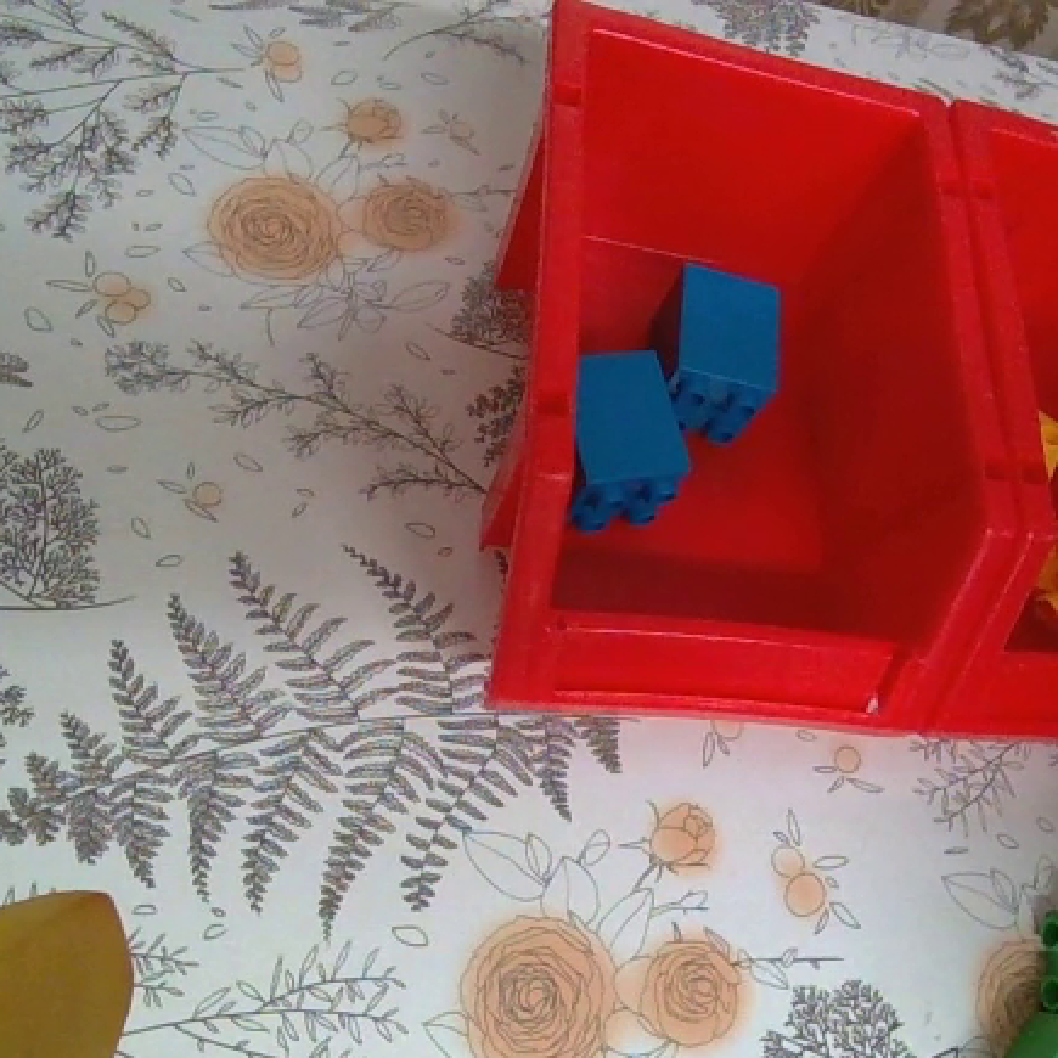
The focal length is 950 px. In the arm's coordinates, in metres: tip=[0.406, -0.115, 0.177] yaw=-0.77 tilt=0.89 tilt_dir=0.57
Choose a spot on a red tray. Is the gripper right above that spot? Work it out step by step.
Red tray: at (730, 670)
Spot straight below the gripper: (420, 966)
Offset right in the image ≈ 0.070 m
Offset up in the image ≈ 0.069 m
Image right, in the arm's axes = (cos(yaw), sin(yaw)) = (cos(-0.77), sin(-0.77)) = (0.718, -0.696)
Image up, in the arm's axes = (-sin(yaw), cos(yaw)) = (0.696, 0.718)
Move = offset right × image right + offset up × image up = 0.070 × (0.718, -0.696) + 0.069 × (0.696, 0.718) = (0.098, 0.001) m
Target = tip + move = (0.406, -0.115) + (0.098, 0.001) = (0.504, -0.114) m
Length of the move = √(0.098² + 0.001²) = 0.098 m
Lined up (within 0.02 m)? 0.098 ≥ 0.02, so no
